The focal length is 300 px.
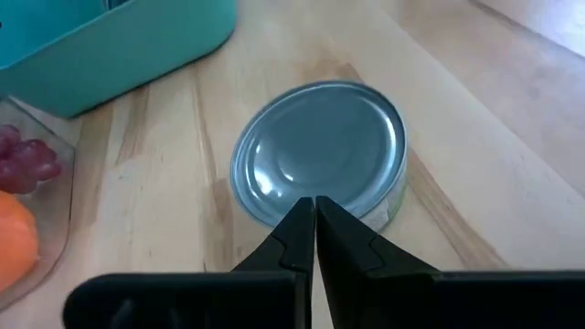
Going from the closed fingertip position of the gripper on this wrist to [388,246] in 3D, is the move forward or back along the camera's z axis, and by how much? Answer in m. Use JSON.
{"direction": "back", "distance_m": 0.040}

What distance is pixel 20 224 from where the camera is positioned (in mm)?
209

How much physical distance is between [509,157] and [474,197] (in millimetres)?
27

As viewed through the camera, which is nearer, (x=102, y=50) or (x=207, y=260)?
(x=207, y=260)

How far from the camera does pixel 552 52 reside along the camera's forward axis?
0.159 m

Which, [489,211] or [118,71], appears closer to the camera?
[489,211]

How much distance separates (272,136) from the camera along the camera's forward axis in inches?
5.97

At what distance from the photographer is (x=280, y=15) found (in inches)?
11.04

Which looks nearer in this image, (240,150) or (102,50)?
(240,150)

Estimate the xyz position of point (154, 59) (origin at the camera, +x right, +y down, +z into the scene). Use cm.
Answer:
(-12.5, -9.4, 27.2)

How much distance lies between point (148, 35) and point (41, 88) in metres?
0.119

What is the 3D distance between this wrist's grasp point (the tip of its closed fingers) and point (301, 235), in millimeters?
36

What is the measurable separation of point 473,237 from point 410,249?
1.04 inches

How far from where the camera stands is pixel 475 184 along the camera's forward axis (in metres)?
0.139

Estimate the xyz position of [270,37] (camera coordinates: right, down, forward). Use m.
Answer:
(-0.019, -0.113, 0.267)

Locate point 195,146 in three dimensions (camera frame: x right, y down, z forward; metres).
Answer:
(-0.072, -0.012, 0.226)

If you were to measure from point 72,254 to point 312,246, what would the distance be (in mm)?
218

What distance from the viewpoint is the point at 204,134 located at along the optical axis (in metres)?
0.229

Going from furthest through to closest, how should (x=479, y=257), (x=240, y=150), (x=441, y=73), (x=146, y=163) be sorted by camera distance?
(x=146, y=163)
(x=441, y=73)
(x=240, y=150)
(x=479, y=257)

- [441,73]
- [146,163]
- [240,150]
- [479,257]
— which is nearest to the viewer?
[479,257]

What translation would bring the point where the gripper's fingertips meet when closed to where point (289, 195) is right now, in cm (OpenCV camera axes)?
(-1.1, -0.4, 2.8)

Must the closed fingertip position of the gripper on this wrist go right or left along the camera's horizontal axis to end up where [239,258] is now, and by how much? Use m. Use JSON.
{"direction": "left", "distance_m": 0.039}

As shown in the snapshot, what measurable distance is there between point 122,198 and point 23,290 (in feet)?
0.284

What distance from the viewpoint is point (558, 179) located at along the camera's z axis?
5.01 inches

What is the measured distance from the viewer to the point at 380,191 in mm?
122

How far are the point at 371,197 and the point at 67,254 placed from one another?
22.1 cm

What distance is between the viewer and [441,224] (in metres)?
0.135
